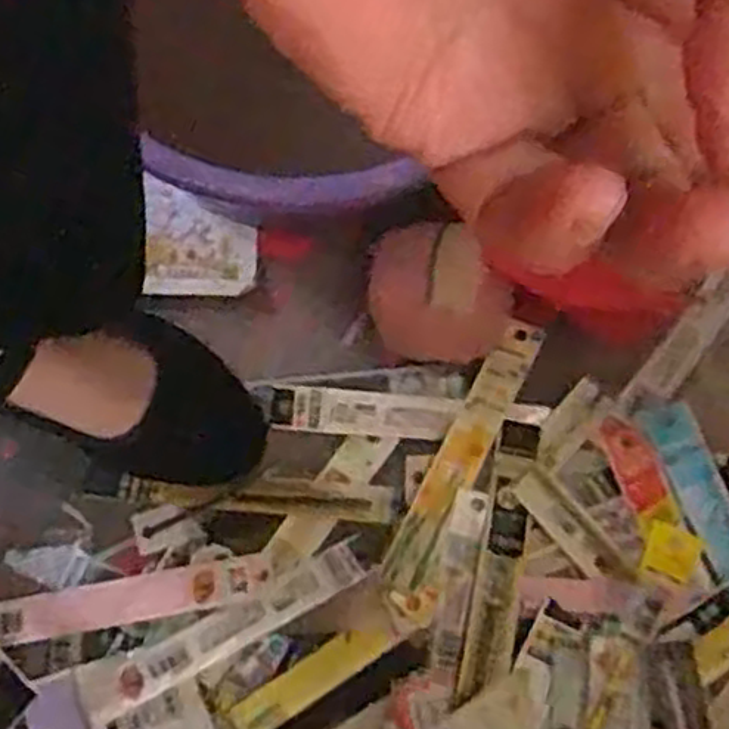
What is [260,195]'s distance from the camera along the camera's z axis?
0.52 m

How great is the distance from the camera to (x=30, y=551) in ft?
1.78

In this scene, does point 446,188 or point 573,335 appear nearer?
point 446,188

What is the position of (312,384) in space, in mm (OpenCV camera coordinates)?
(-31, 12, 583)

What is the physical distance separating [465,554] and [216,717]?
16.1 centimetres

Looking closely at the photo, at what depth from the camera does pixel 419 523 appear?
0.56 m

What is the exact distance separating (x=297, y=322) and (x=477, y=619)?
0.676ft

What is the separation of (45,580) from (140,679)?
80 mm

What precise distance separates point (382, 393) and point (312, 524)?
0.286 ft

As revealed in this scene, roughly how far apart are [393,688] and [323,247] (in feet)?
0.85

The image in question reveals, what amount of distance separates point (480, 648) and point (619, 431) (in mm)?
150

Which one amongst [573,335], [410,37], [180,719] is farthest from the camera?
[573,335]

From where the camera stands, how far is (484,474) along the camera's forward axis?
0.56 metres

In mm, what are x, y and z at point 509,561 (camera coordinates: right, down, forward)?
(79, 108, 544)

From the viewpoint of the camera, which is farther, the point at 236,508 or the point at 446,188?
the point at 236,508

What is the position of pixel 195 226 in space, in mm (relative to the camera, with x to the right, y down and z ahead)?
(-104, -85, 619)

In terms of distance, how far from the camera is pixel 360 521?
56.0cm

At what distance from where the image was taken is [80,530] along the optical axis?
55.6 cm

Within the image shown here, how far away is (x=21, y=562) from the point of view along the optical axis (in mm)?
540

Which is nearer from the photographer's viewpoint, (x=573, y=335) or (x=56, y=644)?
(x=56, y=644)

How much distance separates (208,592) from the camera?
538mm

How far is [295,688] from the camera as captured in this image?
0.53 meters

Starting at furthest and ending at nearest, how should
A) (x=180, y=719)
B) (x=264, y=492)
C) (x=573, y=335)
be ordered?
(x=573, y=335)
(x=264, y=492)
(x=180, y=719)
